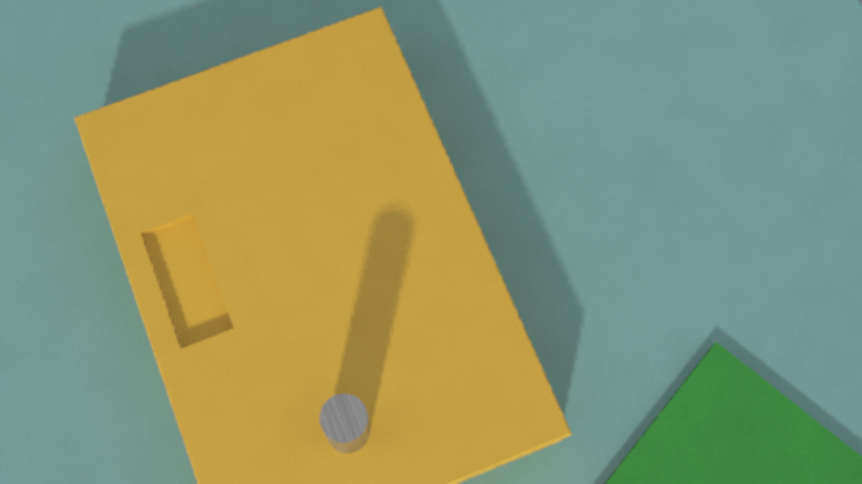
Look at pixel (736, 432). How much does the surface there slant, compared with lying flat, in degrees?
0
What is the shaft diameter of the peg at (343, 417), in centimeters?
1.1
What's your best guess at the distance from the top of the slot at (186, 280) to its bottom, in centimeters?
0.4
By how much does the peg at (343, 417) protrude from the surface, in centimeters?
3.0
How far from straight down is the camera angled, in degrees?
16
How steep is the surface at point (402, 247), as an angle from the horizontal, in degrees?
0
